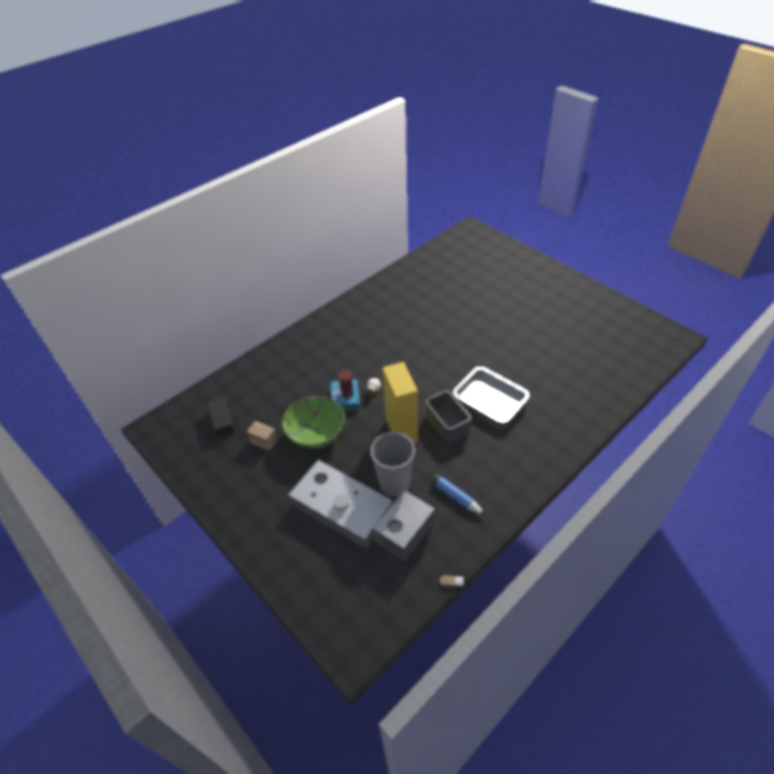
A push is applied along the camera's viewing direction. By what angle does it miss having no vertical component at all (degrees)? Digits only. 48
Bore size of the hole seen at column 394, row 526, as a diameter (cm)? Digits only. 2.5
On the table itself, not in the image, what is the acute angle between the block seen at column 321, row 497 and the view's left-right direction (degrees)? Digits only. 33
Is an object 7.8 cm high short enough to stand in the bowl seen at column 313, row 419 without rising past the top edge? no
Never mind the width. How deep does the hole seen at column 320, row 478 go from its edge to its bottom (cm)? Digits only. 1.9
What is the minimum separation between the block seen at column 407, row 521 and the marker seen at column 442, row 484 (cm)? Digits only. 5.4
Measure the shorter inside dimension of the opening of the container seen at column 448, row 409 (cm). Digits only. 4.7
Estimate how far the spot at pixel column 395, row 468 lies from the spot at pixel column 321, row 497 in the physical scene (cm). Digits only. 14.6
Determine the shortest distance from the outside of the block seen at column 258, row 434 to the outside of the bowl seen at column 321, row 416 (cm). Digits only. 2.0
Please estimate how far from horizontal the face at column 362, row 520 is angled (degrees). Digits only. 0
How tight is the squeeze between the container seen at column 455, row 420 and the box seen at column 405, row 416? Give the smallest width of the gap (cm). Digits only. 3.6
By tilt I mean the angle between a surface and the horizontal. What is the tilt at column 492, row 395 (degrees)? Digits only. 0
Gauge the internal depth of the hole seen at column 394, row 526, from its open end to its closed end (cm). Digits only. 1.3
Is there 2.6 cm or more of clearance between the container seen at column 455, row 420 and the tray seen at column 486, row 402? no
